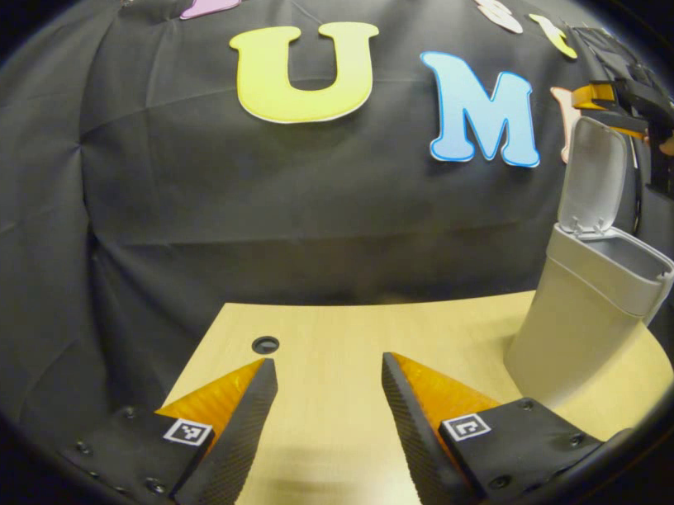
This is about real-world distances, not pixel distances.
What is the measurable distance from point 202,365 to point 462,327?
0.556m

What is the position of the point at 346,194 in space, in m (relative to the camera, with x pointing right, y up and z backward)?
(0.022, 0.144, -0.563)

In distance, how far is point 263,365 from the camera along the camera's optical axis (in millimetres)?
130

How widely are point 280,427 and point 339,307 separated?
1.188 ft

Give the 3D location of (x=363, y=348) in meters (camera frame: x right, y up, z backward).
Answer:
(0.054, -0.217, -0.492)

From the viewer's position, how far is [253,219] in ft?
1.884

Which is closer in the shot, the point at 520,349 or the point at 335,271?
the point at 520,349

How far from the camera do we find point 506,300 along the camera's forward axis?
0.599 meters

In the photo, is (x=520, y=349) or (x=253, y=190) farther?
(x=253, y=190)

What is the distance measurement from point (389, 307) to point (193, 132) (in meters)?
0.666

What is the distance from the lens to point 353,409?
35.4cm

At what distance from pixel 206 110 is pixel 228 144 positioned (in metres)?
0.117

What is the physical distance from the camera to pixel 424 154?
0.539 meters

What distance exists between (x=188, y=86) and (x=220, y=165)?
26.2 centimetres

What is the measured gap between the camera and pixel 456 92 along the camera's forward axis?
0.473 metres

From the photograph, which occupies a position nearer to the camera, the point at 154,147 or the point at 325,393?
the point at 325,393

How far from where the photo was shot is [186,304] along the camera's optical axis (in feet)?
2.137

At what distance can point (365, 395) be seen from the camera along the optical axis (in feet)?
1.248

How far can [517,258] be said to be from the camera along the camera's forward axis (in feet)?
2.177

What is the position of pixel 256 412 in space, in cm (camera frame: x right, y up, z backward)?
(-3.5, -8.2, -9.4)

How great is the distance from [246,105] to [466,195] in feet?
1.850
